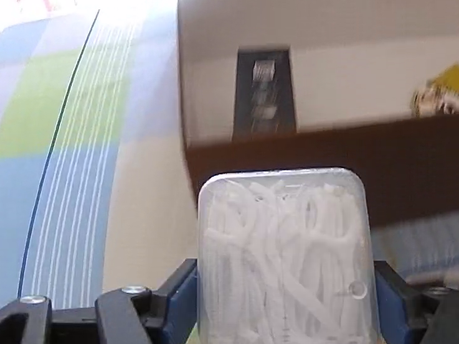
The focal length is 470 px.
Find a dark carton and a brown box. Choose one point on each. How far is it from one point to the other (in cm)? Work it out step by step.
Dark carton: at (264, 92), depth: about 33.8 cm
Brown box: at (421, 158), depth: about 29.5 cm
Difference across the image: about 11.4 cm
Depth difference = 33.8 - 29.5 = 4.3 cm
Distance = sqrt(difference across the image^2 + depth difference^2) = sqrt(11.4^2 + 4.3^2) = 12.2 cm
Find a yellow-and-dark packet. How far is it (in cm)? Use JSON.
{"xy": [454, 84], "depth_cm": 46.2}
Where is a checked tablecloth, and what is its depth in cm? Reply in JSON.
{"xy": [47, 145], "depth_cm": 41.2}
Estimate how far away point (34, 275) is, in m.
0.320
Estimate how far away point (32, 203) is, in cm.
36.5
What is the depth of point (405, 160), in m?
0.294
